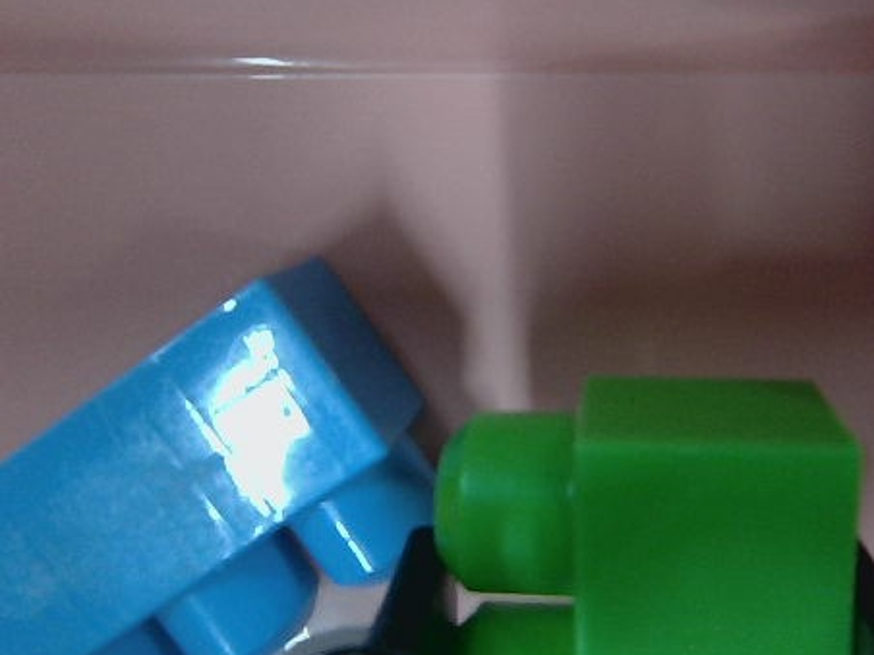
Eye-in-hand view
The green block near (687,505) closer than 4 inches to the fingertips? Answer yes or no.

yes

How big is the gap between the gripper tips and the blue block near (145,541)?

about 3.3 inches

